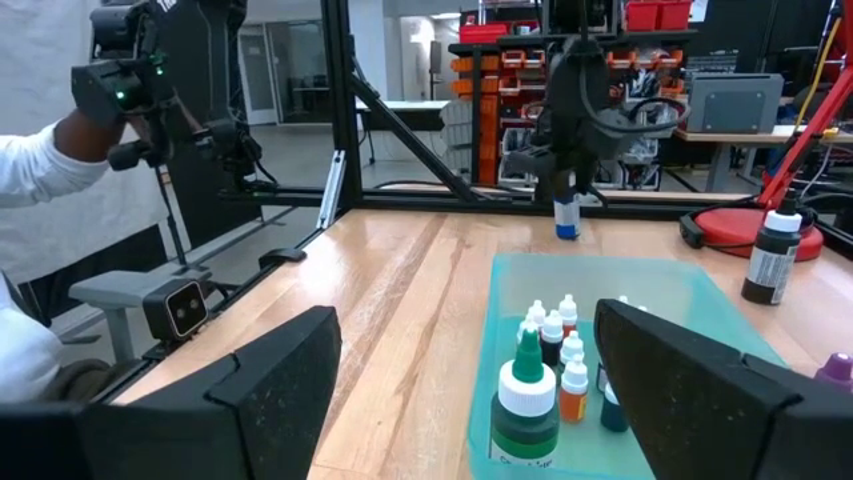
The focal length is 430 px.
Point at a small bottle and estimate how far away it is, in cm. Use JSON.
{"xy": [576, 380], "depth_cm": 29.0}
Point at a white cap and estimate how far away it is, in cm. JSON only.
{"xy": [528, 399], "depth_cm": 20.7}
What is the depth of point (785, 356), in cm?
36.7
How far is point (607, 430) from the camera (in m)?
0.297
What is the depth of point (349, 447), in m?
0.292
